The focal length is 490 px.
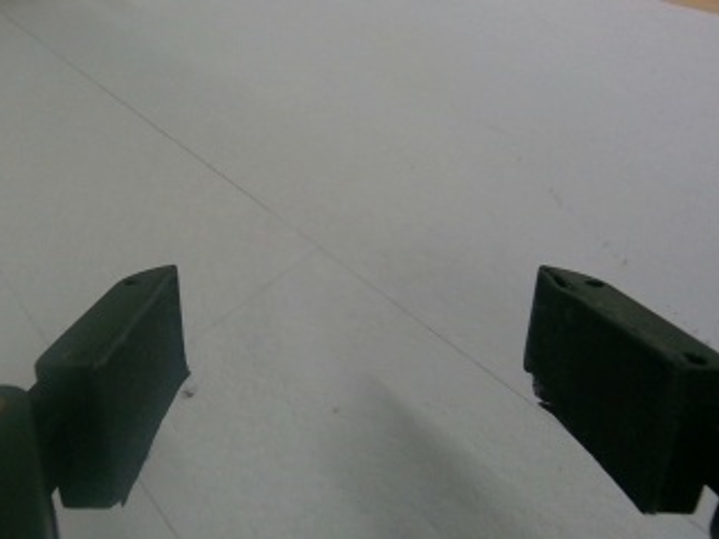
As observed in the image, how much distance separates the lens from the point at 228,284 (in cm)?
17.0

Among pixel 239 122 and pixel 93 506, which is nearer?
pixel 93 506

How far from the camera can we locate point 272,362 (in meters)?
0.151

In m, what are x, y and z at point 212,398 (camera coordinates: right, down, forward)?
(-0.044, 0.039, 0.142)

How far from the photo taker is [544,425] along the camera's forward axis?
0.144 m

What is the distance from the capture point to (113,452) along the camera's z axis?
0.218 ft

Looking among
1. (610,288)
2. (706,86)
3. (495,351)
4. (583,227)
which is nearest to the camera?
(610,288)

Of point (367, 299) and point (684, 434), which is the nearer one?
point (684, 434)

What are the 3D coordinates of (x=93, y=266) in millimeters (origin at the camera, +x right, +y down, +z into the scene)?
(-99, -1, 172)

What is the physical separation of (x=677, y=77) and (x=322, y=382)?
0.257 meters

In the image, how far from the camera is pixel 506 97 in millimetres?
256

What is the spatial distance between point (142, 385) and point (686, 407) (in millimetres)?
80

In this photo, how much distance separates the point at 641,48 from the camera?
0.965 ft

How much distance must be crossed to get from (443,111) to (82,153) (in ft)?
0.573

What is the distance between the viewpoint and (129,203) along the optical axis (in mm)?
195

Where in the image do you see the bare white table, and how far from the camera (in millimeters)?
(342, 169), 214 millimeters

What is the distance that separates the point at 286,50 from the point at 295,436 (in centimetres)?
23.0

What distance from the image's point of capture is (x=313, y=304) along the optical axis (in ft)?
0.546
